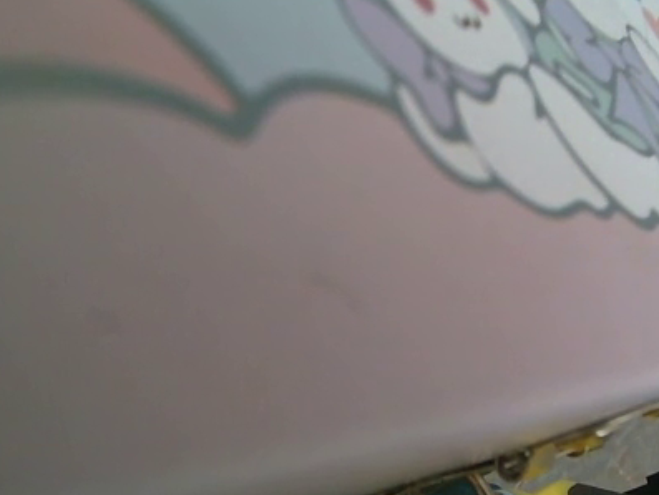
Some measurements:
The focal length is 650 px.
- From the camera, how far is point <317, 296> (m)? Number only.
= 0.049
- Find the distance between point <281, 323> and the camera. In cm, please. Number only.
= 4.6
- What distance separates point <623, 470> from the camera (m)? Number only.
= 0.384
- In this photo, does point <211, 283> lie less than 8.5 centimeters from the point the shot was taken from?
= Yep.
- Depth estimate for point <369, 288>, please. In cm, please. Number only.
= 5.1
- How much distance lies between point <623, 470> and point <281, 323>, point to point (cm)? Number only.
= 40.9
